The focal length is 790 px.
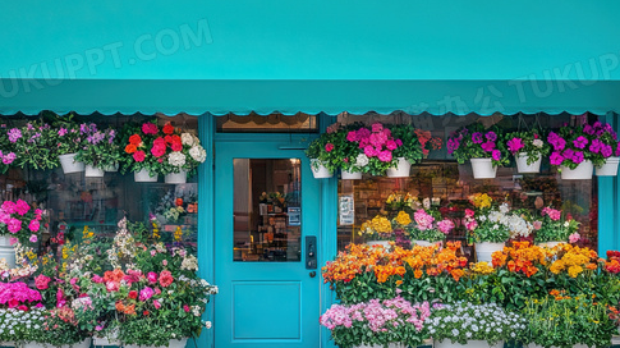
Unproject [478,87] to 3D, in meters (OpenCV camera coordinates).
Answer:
(1.38, -0.70, 6.57)

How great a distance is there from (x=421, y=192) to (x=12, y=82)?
3826mm

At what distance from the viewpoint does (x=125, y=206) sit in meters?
7.51

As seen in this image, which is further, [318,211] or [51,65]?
[318,211]

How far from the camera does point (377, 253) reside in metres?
7.06

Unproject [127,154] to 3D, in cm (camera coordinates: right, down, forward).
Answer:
(-168, -18, 721)

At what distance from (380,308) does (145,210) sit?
2452 mm

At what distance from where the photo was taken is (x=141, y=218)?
24.7 ft

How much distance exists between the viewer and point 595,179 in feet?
25.3

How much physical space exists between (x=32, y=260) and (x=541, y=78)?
190 inches

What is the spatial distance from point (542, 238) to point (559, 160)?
0.75 meters

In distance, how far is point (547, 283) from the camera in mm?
7156

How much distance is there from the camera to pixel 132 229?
746cm

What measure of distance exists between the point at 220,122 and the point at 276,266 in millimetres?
1501

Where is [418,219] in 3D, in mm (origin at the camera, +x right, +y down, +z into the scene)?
(1010, 424, 7438)

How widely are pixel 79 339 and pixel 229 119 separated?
249 centimetres

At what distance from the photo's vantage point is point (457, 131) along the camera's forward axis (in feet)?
24.7

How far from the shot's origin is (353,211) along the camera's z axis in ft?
25.0

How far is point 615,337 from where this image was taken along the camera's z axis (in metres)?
6.92
